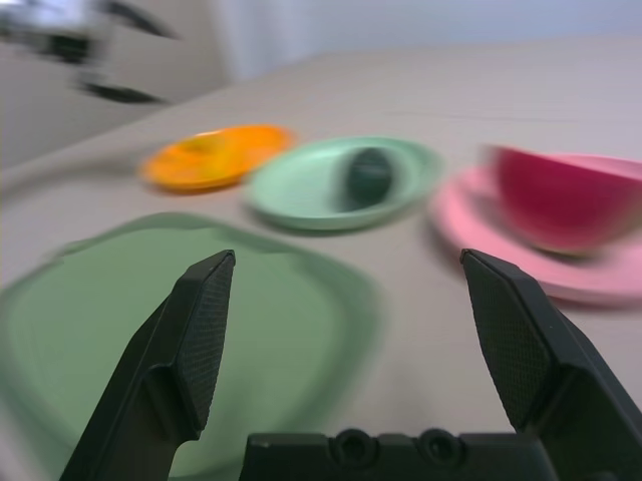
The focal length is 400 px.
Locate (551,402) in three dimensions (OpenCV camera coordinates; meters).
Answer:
(0.049, 0.034, 0.081)

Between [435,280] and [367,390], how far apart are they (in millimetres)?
104

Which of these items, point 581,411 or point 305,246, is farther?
point 305,246

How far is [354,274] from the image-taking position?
0.313 m

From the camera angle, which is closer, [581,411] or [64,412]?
[581,411]

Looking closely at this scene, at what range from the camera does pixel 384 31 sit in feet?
3.333

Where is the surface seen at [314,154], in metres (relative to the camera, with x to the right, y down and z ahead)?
(-0.001, -0.107, 0.497)

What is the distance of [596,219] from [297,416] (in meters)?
0.206

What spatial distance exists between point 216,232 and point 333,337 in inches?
7.38

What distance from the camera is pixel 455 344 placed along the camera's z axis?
238mm

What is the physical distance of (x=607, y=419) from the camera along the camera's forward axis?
0.226 feet

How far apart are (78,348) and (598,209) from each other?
1.170 feet

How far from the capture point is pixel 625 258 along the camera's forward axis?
0.886 ft

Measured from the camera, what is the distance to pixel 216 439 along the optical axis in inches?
8.49

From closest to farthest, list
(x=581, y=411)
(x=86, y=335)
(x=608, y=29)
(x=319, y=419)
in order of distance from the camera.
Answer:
(x=581, y=411), (x=319, y=419), (x=86, y=335), (x=608, y=29)

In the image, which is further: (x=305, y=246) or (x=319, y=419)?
(x=305, y=246)

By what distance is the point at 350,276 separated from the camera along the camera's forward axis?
0.312 meters

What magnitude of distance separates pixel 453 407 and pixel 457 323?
0.062m

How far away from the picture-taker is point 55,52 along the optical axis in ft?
1.392

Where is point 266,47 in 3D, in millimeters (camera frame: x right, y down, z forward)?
(-147, -577, 1175)

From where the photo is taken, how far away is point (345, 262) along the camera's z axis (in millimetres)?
327

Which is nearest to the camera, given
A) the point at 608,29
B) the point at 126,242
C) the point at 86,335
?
the point at 86,335

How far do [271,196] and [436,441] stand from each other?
0.384 m
